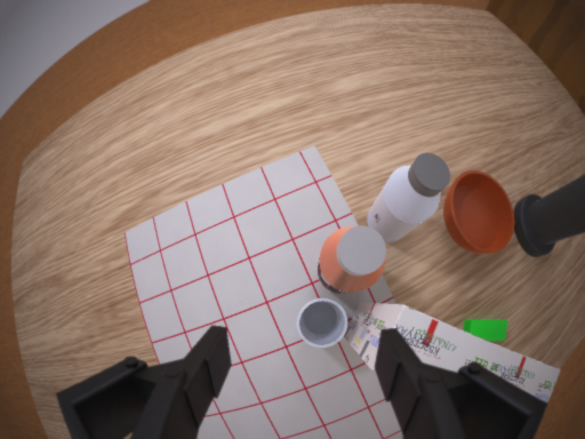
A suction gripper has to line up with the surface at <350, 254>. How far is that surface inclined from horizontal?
approximately 0°
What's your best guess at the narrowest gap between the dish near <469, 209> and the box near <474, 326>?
approximately 7.5 centimetres
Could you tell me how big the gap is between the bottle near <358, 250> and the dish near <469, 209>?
approximately 10.8 centimetres
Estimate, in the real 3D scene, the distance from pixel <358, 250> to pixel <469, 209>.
approximately 21.4 centimetres
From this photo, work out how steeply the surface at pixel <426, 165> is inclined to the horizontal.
approximately 0°
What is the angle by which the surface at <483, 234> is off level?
approximately 0°
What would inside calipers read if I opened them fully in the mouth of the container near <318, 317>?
approximately 3.7 centimetres
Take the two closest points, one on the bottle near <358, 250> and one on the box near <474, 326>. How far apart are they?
approximately 13.7 centimetres
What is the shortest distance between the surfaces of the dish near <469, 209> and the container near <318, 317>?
approximately 15.2 centimetres
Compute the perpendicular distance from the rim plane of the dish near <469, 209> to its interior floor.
approximately 2.4 centimetres
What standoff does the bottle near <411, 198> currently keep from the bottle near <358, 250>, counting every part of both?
approximately 2.9 centimetres
